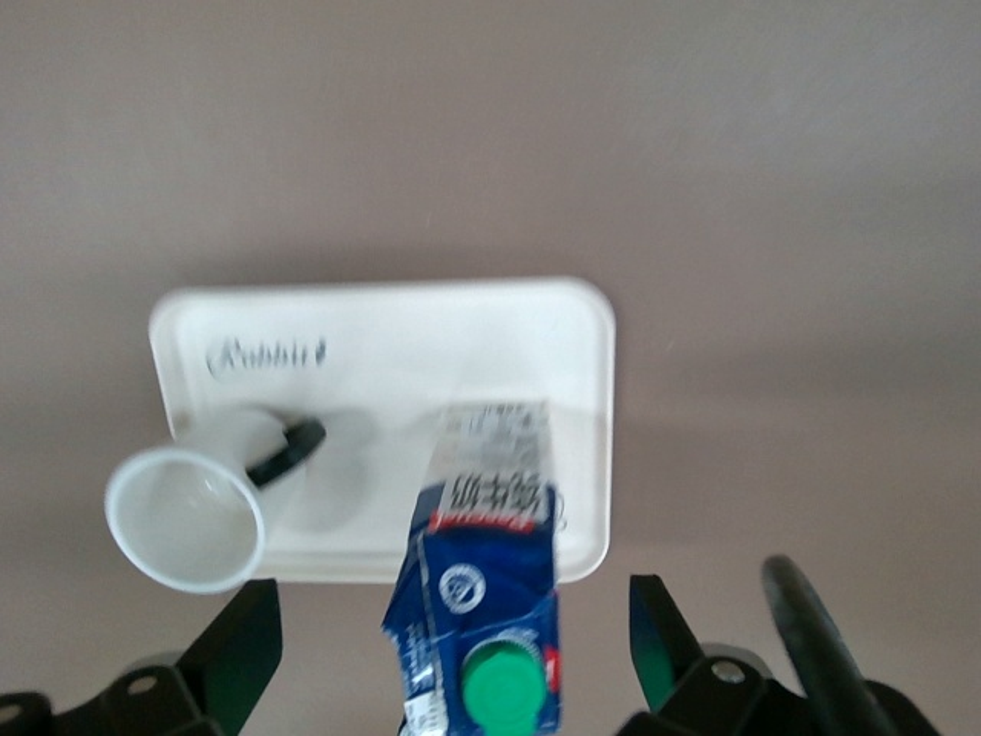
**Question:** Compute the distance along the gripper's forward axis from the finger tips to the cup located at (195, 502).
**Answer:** 9.3 in

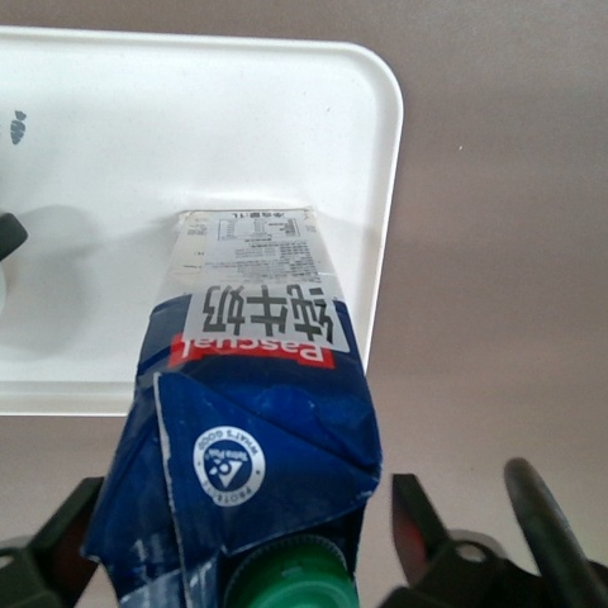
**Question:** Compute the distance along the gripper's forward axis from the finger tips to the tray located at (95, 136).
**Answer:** 4.0 in

